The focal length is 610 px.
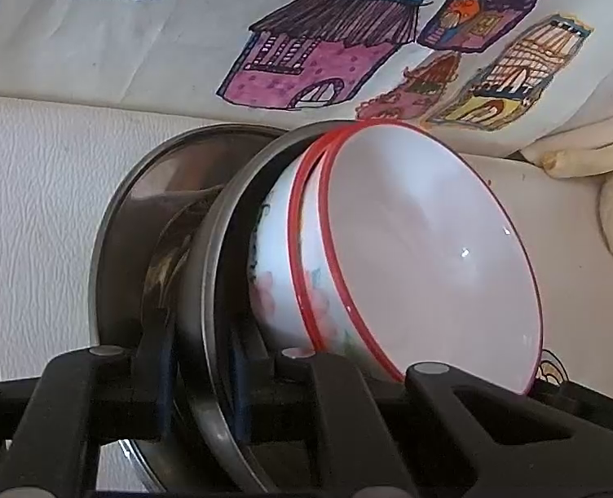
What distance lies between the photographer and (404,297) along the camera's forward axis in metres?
0.167

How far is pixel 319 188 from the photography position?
13.7cm

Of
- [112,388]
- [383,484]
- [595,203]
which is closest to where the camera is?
[383,484]

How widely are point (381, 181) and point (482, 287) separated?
1.74 inches

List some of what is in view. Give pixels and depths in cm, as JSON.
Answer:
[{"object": "steel plate", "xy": [210, 264], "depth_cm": 13.5}, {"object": "red-rimmed bowls", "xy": [410, 248], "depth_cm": 17.5}]

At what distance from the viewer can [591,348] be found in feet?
1.265

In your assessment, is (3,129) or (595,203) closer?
(3,129)

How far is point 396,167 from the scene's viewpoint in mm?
175

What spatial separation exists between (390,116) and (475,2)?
86mm

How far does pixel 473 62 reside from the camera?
0.971 feet

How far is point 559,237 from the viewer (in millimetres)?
416

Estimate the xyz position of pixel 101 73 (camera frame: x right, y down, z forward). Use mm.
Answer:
(-74, -63, 206)

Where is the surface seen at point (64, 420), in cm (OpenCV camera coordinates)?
(-3.2, 2.4, 7.6)

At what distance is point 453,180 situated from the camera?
0.594 feet

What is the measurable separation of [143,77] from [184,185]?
0.194ft

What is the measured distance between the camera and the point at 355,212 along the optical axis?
0.552ft

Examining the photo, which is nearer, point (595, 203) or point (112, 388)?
point (112, 388)

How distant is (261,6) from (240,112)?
0.066 metres
